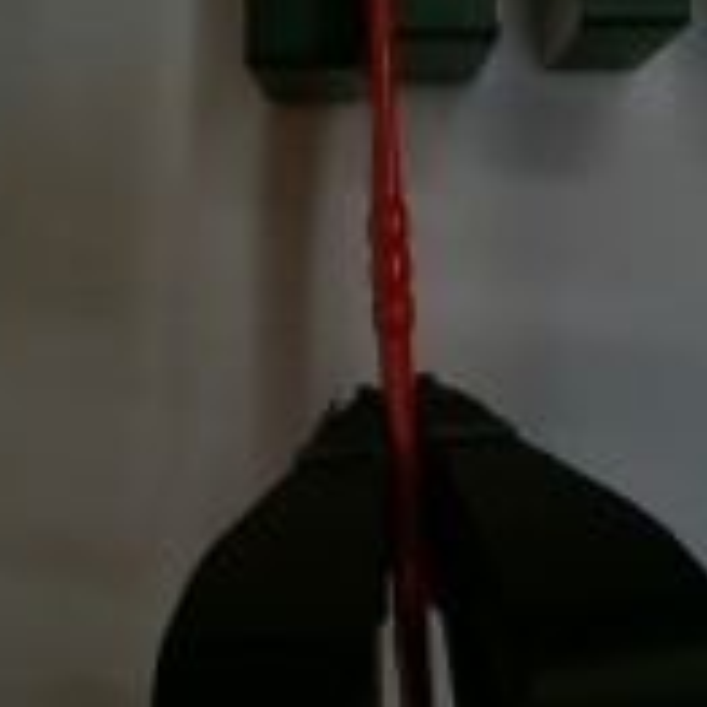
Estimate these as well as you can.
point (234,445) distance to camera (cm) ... 19
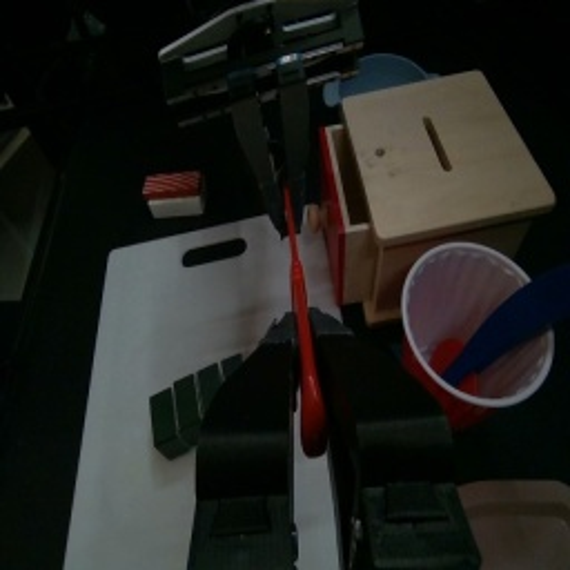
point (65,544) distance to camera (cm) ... 30
